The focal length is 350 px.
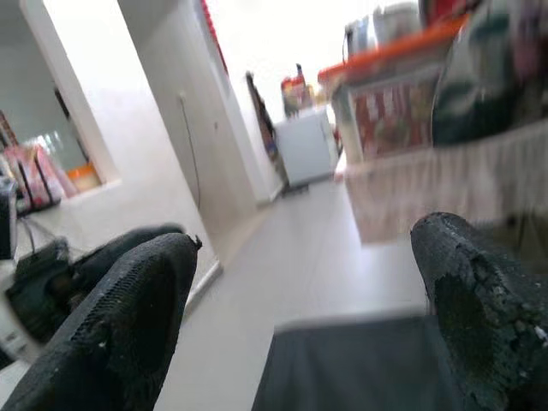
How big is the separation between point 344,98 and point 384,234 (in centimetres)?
38.3

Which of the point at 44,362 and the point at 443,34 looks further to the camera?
the point at 443,34

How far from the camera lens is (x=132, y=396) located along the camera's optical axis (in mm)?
65

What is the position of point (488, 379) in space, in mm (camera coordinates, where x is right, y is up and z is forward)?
(40, -33, 65)

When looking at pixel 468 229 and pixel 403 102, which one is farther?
pixel 403 102

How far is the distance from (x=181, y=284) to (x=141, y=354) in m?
0.020

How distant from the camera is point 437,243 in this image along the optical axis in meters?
0.081

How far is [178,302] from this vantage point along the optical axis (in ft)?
0.279

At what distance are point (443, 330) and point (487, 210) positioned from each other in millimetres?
920

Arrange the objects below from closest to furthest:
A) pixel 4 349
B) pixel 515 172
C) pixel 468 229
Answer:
pixel 468 229, pixel 4 349, pixel 515 172

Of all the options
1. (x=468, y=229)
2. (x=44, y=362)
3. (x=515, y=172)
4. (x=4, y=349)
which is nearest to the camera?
(x=44, y=362)

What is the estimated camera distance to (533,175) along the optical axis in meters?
0.808

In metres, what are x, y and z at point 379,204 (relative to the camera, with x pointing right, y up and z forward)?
(0.281, -0.003, 0.933)

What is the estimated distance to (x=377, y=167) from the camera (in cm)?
91.3

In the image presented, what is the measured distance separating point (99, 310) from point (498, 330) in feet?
0.235

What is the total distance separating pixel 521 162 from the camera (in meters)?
0.809

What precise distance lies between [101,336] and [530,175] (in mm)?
982

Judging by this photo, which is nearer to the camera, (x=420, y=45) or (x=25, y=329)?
(x=25, y=329)

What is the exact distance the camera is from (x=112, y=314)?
6.3 cm

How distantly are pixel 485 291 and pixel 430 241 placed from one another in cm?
2.2

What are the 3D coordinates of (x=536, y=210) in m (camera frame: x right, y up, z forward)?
(0.629, -0.017, 0.834)

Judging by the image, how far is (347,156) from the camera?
3.227 ft

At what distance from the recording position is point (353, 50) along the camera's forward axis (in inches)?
53.56
